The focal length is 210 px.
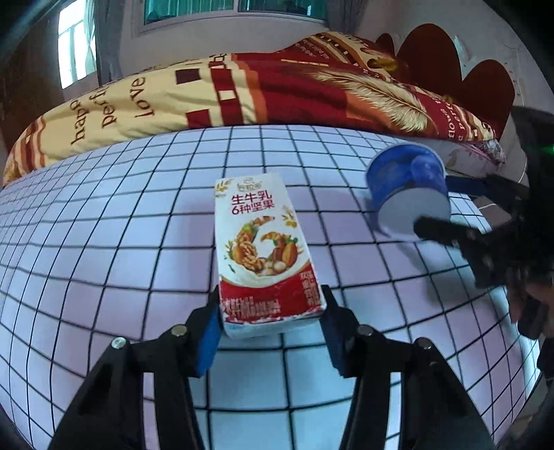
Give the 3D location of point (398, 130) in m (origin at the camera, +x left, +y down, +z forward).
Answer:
(-0.279, -0.230, 0.361)

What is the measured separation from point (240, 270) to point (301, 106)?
341 mm

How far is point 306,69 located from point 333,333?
46.9 cm

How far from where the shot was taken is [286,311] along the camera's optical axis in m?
0.09

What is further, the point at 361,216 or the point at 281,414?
the point at 361,216

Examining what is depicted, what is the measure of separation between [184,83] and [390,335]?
0.44 m

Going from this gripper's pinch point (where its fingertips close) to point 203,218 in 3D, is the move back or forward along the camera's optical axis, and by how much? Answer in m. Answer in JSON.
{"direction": "forward", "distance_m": 0.049}

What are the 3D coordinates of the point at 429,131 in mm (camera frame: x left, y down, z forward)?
(-395, -261, 370)

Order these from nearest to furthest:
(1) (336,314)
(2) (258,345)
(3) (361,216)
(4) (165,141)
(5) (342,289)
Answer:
(1) (336,314) < (2) (258,345) < (5) (342,289) < (3) (361,216) < (4) (165,141)

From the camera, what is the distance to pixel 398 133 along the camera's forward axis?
1.200ft

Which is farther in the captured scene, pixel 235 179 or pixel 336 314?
pixel 235 179

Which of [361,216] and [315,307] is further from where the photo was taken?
[361,216]

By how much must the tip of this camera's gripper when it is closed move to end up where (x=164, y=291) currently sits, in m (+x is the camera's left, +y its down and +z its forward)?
(0.075, 0.005, 0.002)

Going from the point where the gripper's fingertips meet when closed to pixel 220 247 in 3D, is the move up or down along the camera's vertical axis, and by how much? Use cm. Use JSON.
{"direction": "up", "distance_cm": 2.8}

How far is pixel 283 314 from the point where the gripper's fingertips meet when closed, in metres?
0.04

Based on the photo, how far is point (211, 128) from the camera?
12.29 inches

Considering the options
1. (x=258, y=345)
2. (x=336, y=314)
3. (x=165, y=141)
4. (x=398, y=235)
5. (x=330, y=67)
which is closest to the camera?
(x=336, y=314)

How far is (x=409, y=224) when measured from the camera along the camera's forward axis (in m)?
0.15

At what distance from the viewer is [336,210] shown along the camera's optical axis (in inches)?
7.63

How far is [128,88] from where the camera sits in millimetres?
261

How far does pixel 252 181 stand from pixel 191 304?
97 mm

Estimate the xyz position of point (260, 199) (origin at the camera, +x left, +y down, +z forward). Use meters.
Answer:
(0.007, -0.024, 0.140)

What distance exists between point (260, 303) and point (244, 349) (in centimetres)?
4.1

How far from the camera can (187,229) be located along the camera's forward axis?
0.17 metres

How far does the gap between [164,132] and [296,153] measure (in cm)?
24.6

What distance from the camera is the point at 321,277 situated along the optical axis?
0.15 m

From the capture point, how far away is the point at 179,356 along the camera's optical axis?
6.2 centimetres
